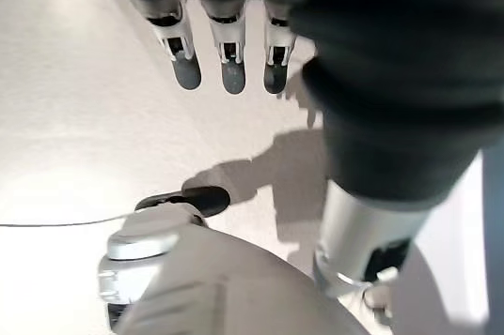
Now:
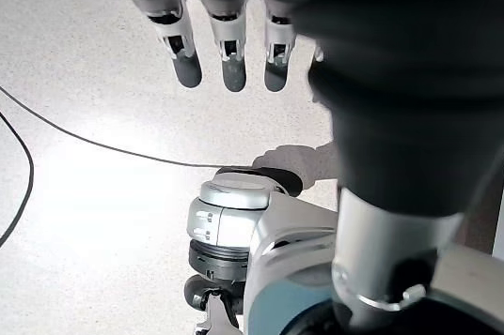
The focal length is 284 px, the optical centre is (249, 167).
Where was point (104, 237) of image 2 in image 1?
[20, 311]
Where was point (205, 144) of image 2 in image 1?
[115, 181]
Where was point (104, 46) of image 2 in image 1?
out of view
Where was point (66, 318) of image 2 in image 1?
out of view
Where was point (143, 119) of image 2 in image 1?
[36, 170]
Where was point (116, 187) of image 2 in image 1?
[20, 252]
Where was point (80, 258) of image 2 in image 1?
out of view
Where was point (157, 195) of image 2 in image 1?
[72, 248]
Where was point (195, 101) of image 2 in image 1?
[93, 138]
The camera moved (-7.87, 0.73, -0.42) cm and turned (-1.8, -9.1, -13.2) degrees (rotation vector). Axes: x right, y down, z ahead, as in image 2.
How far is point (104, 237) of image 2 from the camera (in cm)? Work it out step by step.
Same point in image 1: (20, 311)
Lens distortion: small
Corrected for the turn = (20, 311) rotated by (1.8, 9.1, 13.2) degrees = (67, 241)
Parallax in x = 67 - 104 = -37 px
Pixels from centre = 67 - 249 = -182 px
Depth = (focal length * move right - pixels from centre * move ahead) / parallax = (284 * (-7.87) - (-182) * (-0.42)) / (-37) = (-2235.08 - 76.44) / (-37) = -2311.52 / (-37) = 62.5 cm
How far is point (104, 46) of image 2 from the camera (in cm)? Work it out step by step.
Same point in image 1: out of view, so can't triangulate
Depth ~ 61.1 cm
